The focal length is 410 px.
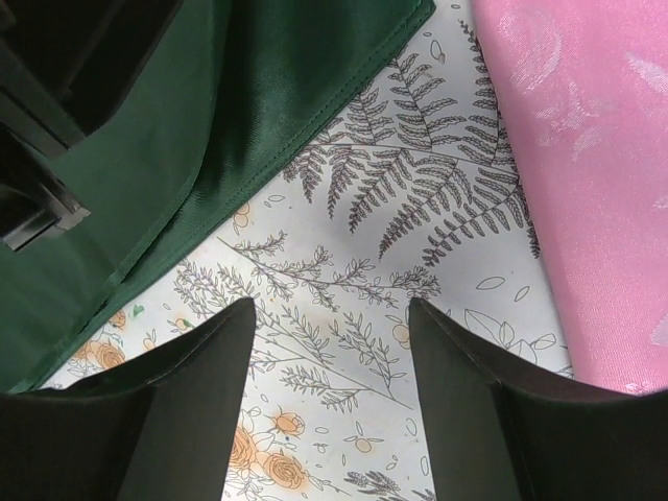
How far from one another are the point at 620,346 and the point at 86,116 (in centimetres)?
19.7

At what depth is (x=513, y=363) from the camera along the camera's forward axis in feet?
0.285

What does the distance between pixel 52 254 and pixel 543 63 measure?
1.016ft

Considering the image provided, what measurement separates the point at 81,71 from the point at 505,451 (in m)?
0.117

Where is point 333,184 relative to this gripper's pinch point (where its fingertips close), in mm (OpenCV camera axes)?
(1, -52, 44)

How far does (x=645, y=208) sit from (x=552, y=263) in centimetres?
3.6

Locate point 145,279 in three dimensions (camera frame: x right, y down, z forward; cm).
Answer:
(-11.8, 1.5, 25.5)

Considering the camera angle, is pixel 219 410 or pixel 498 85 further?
pixel 498 85

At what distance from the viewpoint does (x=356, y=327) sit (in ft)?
0.693

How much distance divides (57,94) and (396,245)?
141 millimetres

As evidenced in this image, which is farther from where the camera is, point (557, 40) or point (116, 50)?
point (557, 40)

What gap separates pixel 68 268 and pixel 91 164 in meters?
0.081

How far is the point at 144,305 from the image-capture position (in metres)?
0.265

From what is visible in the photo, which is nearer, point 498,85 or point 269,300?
point 498,85

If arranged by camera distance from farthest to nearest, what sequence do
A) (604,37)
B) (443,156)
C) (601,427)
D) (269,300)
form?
1. (269,300)
2. (443,156)
3. (604,37)
4. (601,427)

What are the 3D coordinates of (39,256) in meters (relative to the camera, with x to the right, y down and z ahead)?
(-0.209, 0.001, 0.287)

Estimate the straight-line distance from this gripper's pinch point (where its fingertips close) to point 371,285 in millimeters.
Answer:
56

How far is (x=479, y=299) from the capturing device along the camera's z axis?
0.603 feet

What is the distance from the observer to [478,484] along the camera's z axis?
7.8 cm

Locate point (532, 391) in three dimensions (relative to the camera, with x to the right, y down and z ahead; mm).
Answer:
(33, 23, 67)

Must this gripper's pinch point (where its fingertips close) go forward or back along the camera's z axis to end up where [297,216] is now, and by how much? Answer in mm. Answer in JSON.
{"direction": "forward", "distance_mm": 56}

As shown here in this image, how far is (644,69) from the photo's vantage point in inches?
5.31

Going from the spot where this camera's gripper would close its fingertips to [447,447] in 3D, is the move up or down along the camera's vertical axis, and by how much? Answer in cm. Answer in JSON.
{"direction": "down", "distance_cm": 2.7}

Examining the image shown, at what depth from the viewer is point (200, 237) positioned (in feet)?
0.759

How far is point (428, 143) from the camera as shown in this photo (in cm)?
17.2

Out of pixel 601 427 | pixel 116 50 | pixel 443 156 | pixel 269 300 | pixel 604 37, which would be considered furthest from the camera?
pixel 269 300

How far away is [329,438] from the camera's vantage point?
240 millimetres
